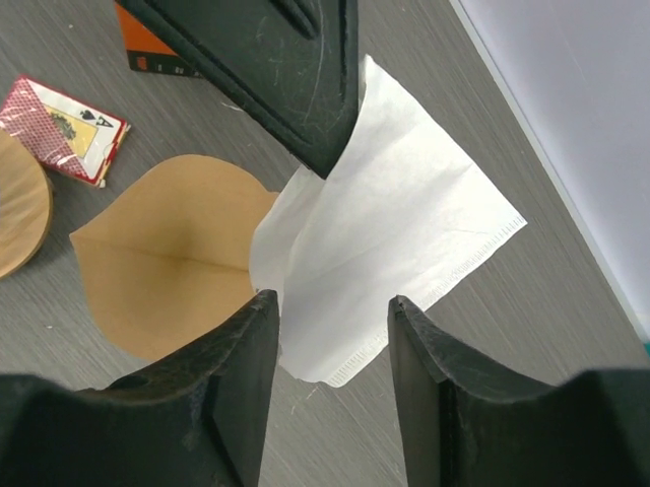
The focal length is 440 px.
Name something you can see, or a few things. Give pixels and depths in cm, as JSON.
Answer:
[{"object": "brown filter", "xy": [170, 259], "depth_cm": 28.9}]

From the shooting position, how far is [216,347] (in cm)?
9.5

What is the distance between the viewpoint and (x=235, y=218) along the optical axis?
0.262 metres

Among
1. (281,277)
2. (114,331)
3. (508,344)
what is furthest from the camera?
(508,344)

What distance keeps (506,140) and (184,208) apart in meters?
0.471

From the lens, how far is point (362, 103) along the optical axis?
113 mm

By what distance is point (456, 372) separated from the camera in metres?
0.078

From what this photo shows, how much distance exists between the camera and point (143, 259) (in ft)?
0.862

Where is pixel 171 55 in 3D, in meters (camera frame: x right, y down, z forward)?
(-0.139, -0.170, 0.402)

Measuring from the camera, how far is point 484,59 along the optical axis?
58.0 cm

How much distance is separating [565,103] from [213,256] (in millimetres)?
499

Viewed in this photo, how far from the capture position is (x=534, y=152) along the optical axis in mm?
596

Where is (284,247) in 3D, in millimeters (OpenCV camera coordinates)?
(-11, 1, 126)

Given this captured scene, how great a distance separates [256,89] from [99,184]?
0.348m

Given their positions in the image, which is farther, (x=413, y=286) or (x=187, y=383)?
(x=413, y=286)

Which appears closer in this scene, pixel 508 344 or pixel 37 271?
pixel 37 271

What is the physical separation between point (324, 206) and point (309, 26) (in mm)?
44

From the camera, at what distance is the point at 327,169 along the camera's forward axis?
0.115 metres
